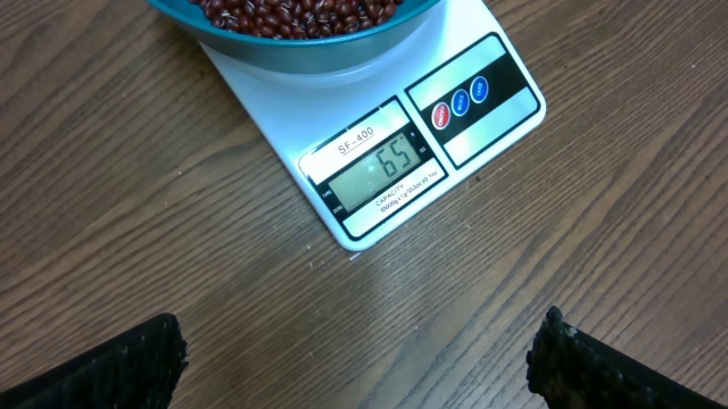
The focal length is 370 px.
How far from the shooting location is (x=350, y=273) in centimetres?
22.0

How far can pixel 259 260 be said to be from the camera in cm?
21.6

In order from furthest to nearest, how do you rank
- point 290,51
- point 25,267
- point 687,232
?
point 687,232 > point 25,267 > point 290,51

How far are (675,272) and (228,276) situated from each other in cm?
28.2

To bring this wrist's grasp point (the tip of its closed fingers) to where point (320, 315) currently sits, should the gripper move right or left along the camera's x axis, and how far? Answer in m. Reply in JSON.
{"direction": "left", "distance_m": 0.026}

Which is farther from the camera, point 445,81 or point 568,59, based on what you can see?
point 568,59

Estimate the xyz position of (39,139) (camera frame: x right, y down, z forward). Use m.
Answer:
(-0.190, -0.039, 0.212)

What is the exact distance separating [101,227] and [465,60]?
0.232 m

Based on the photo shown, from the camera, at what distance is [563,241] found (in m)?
0.233

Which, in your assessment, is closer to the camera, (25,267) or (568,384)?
(568,384)

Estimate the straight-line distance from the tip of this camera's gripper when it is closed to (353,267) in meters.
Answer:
0.126

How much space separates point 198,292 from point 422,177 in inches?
5.71

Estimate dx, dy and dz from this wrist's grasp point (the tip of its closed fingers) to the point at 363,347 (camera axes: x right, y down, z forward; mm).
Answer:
(0, 50, 122)

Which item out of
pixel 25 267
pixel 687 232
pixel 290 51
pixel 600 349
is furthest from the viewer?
pixel 687 232

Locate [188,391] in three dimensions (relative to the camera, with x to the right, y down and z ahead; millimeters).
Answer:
(-100, 105, 206)

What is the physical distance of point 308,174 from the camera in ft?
0.668

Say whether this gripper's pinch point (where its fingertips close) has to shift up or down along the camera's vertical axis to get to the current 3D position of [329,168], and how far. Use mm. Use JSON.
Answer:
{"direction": "up", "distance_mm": 54}

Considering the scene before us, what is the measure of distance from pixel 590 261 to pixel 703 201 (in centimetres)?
9.1

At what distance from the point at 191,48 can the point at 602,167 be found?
272 millimetres

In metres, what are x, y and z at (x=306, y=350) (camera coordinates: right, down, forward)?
(-0.034, 0.084, 0.214)

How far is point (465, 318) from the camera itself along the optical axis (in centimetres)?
22.4

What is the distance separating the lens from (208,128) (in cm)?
22.1

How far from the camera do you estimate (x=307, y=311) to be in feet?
0.709

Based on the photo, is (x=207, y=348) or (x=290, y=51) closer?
(x=290, y=51)

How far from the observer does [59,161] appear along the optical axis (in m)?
0.212

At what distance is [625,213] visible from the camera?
23.8cm

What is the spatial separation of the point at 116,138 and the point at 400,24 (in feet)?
0.601
